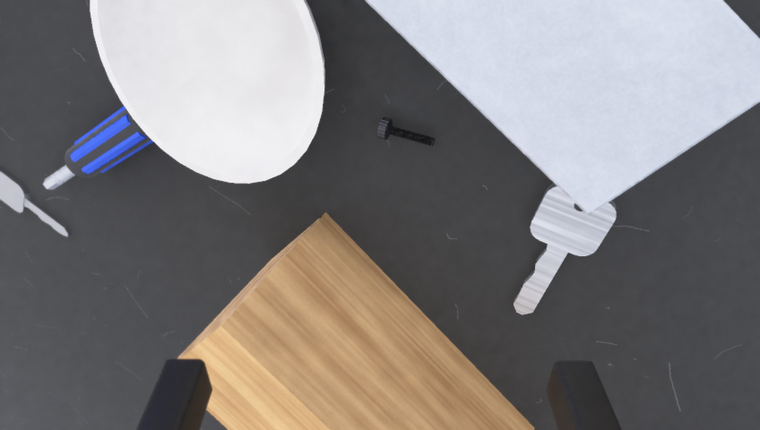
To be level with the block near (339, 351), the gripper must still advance 5 cm.
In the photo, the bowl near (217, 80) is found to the left of the gripper.
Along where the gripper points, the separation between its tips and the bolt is 9 cm.
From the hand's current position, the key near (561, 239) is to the right.
